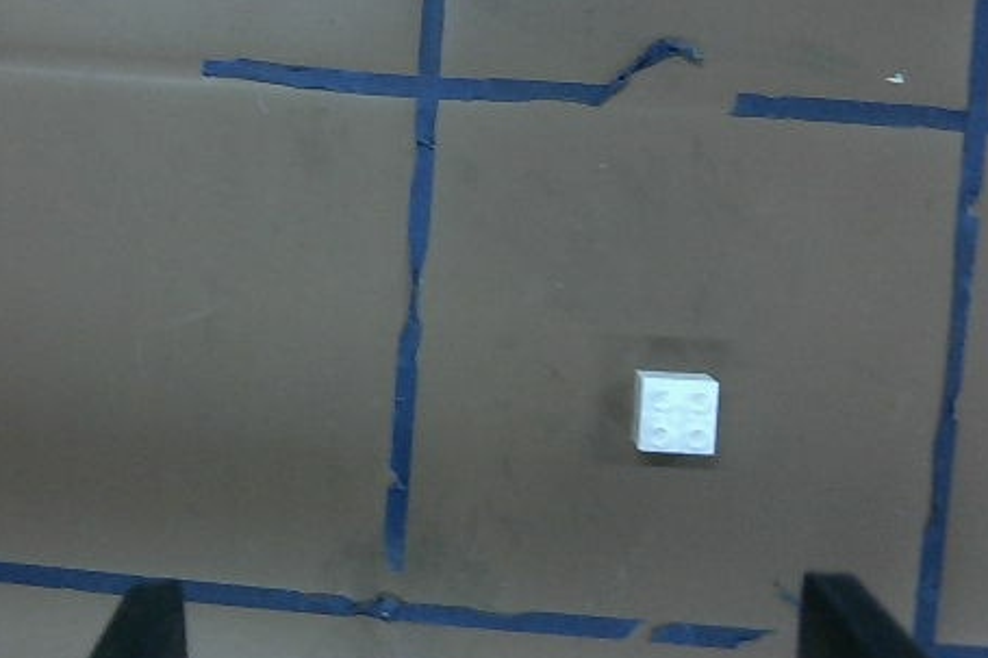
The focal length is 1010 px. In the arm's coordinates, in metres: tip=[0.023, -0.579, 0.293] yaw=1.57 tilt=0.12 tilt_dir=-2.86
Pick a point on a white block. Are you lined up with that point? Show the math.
White block: at (676, 402)
Where the gripper would land: (464, 370)
Error right in the picture: about 0.089 m
Error up in the picture: about -0.013 m
Picture right, in the arm's axes = (cos(yaw), sin(yaw)) = (cos(1.57), sin(1.57)) = (0.001, 1.000)
Picture up, in the arm's axes = (-sin(yaw), cos(yaw)) = (-1.000, 0.001)
Move = error right * picture right + error up * picture up = 0.089 * (0.001, 1.000) + (-0.013) * (-1.000, 0.001) = (0.013, 0.089) m
Target = tip + move = (0.023, -0.579) + (0.013, 0.089) = (0.036, -0.490) m
Distance to move = sqrt(0.013^2 + 0.089^2) = 0.090 m
Lined up (within 0.02 m)? 0.090 >= 0.02, so no
